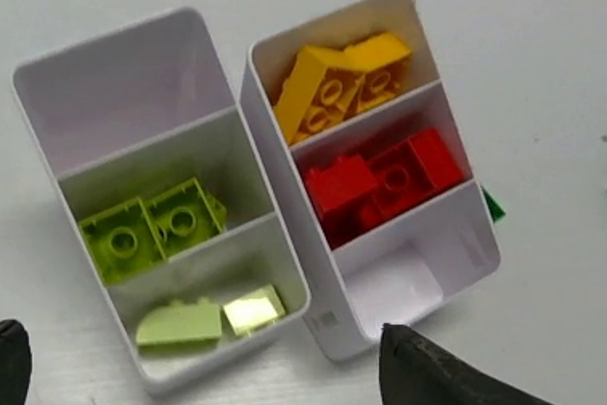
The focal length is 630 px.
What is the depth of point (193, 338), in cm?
34.5
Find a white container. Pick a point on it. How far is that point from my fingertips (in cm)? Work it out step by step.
Where the fingertips would meet: pixel (201, 337), depth ≈ 14.9 cm
White container: pixel (399, 272), depth ≈ 40.6 cm
Ahead = object depth - fingertip depth = 40.6 - 14.9 = 25.7 cm
Right of the fingertips ≈ 11.8 cm
Down from the fingertips ≈ -1.3 cm
Distance = sqrt(ahead^2 + right^2 + down^2) = sqrt(25.7^2 + 11.8^2 + (-1.3)^2) = 28.3 cm
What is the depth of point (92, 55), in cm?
29.2
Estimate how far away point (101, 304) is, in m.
0.384
